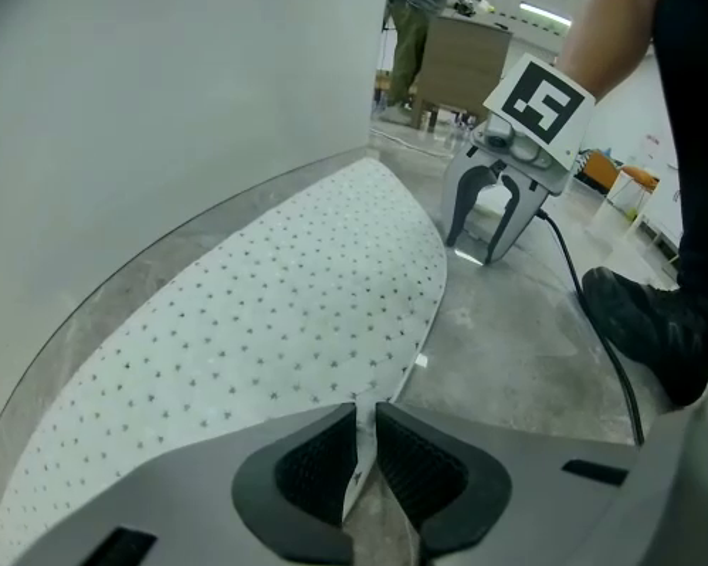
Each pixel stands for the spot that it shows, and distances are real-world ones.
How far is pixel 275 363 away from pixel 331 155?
515 millimetres

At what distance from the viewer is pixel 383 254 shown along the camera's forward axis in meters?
0.208

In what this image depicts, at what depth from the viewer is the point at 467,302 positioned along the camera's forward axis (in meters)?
0.184

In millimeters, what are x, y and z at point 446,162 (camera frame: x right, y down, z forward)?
(278, -375, 583)

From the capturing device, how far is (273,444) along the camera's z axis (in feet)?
0.194

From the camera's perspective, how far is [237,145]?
0.271 m

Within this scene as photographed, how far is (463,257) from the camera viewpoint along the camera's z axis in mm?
233

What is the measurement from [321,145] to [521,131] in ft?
1.359

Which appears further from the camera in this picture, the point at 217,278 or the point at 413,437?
the point at 217,278

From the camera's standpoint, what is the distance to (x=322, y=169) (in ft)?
1.333

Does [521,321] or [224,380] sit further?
[521,321]

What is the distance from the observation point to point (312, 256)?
191 mm

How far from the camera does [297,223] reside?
0.690 feet

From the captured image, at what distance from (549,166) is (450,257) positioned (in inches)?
5.42

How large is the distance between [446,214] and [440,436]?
227 millimetres

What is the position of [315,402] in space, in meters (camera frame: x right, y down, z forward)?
(-0.024, 0.072, 0.118)

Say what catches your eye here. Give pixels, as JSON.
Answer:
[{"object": "person", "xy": [415, 12]}, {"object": "brown counter", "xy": [463, 61]}]
